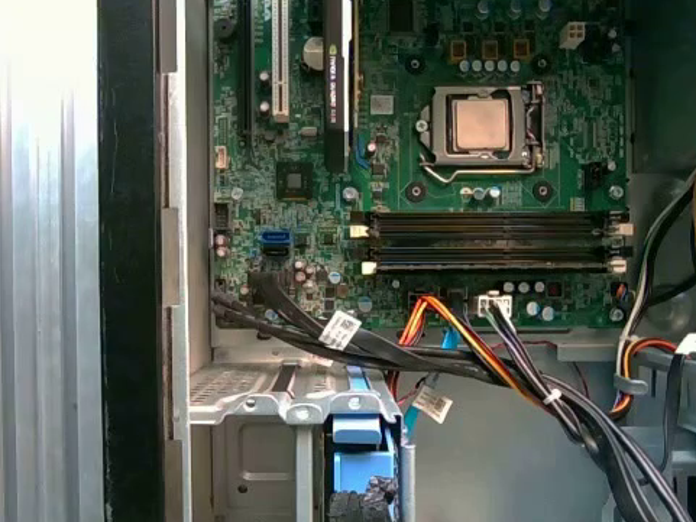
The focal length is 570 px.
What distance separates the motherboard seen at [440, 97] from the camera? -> 340 mm
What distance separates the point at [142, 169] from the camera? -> 179 mm
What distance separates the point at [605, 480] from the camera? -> 359 mm
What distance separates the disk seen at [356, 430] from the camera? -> 190 mm
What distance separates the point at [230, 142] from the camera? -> 338 mm
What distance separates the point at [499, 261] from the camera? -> 332 mm
